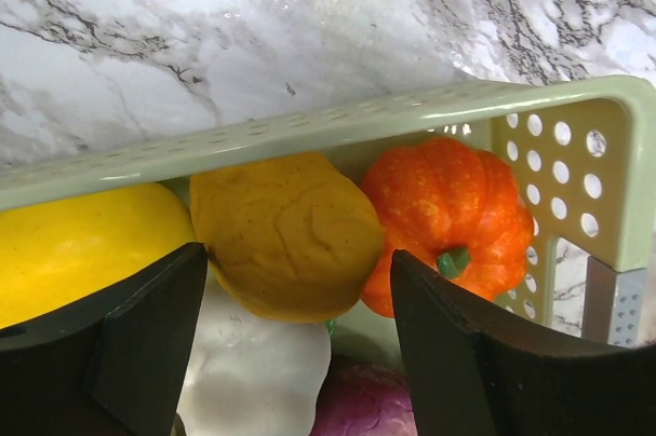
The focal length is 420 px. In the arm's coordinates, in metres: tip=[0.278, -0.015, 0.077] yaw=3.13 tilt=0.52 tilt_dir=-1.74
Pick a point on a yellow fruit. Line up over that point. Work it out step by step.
Yellow fruit: pixel (290, 231)
Going straight down, the gripper lands at: (295, 260)
Error right in the image: about -0.002 m
Error up in the image: about 0.017 m
Image right, in the arm's axes = (cos(yaw), sin(yaw)) = (cos(3.13), sin(3.13)) = (-1.000, 0.012)
Image up, in the arm's axes = (-sin(yaw), cos(yaw)) = (-0.012, -1.000)
Move = error right * image right + error up * image up = -0.002 * (-1.000, 0.012) + 0.017 * (-0.012, -1.000) = (0.002, -0.017) m
Goal = tip + move = (0.278, -0.015) + (0.002, -0.017) = (0.280, -0.032) m
Length of the move = sqrt(0.002^2 + (-0.017)^2) = 0.017 m
Lined up before moving (within 0.02 m)? 0.017 < 0.02, so yes
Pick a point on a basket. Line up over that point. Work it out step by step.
Basket: pixel (575, 139)
Going straight down, the gripper lands at: (295, 260)
Error right in the image: about 0.096 m
Error up in the image: about 0.042 m
Image right, in the arm's axes = (cos(yaw), sin(yaw)) = (cos(3.13), sin(3.13)) = (-1.000, 0.012)
Image up, in the arm's axes = (-sin(yaw), cos(yaw)) = (-0.012, -1.000)
Move = error right * image right + error up * image up = 0.096 * (-1.000, 0.012) + 0.042 * (-0.012, -1.000) = (-0.097, -0.041) m
Goal = tip + move = (0.278, -0.015) + (-0.097, -0.041) = (0.181, -0.056) m
Length of the move = sqrt((-0.097)^2 + (-0.041)^2) = 0.105 m
Lined up before moving (within 0.02 m)? 0.105 >= 0.02, so no
